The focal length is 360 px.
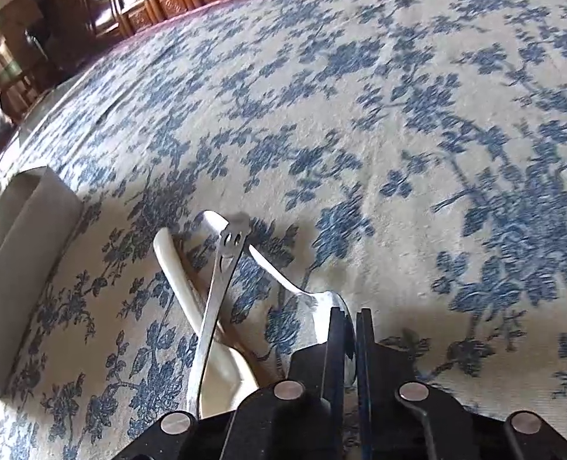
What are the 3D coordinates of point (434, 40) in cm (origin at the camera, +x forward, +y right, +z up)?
(25.8, 12.3, 16.5)

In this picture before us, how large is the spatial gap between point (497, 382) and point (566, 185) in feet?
0.356

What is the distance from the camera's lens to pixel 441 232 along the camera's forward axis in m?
0.155

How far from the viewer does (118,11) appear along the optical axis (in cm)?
136.6

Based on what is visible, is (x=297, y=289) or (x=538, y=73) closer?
(x=297, y=289)

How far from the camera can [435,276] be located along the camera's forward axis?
144 mm

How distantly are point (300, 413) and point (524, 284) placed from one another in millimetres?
110

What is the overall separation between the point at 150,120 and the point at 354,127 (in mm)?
236

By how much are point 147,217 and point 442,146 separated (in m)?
0.203

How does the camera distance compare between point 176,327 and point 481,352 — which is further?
point 176,327

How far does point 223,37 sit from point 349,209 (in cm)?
38.2

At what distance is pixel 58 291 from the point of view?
0.819 ft

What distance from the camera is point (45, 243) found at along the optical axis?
263 millimetres

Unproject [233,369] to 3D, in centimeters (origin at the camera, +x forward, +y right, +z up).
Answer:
(15.2, -2.4, -6.2)

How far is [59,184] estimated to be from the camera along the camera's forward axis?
27.7 cm

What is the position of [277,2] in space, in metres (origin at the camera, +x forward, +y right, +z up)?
(0.470, -0.023, 0.345)

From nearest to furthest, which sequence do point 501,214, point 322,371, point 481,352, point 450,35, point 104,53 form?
1. point 322,371
2. point 481,352
3. point 501,214
4. point 450,35
5. point 104,53

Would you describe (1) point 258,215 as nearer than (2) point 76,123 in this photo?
Yes

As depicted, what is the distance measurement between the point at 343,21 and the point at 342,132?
0.203 m

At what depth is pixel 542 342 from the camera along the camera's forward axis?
0.108m

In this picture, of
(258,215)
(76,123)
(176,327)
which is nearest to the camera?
(176,327)

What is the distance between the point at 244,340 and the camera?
0.533ft

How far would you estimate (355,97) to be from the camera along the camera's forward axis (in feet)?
0.793
